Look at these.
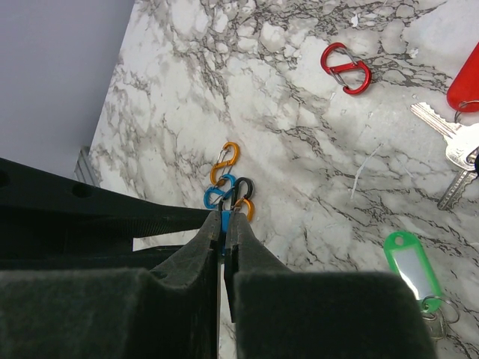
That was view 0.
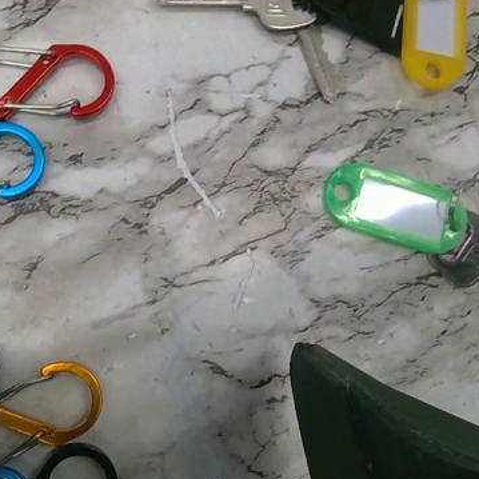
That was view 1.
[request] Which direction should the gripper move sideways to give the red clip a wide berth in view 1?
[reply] right
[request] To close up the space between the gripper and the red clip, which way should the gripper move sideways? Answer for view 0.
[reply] right
